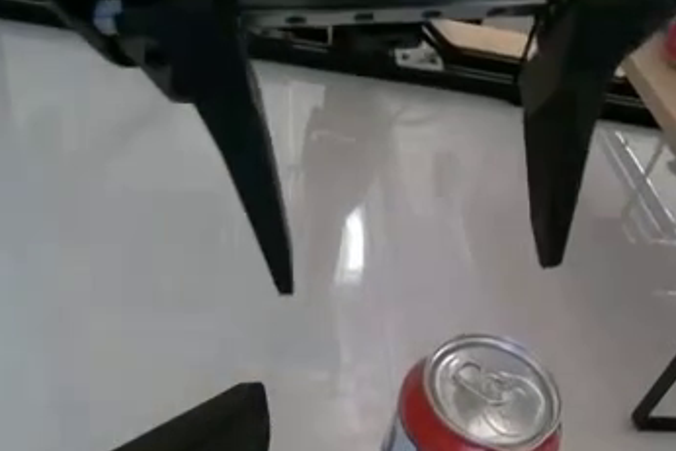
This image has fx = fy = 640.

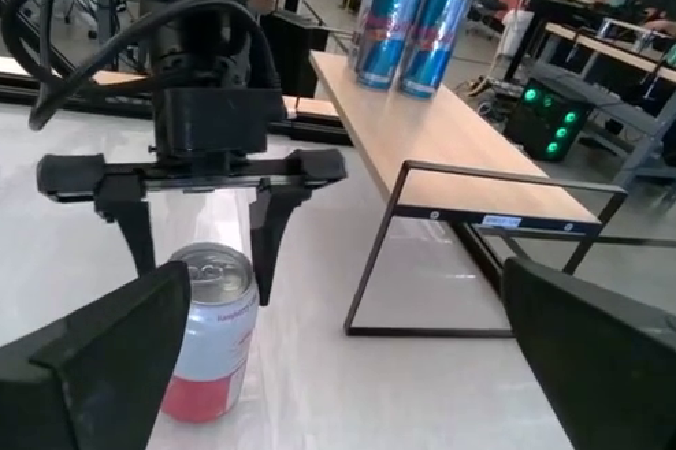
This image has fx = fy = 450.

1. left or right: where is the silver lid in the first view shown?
right
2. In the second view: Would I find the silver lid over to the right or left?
left
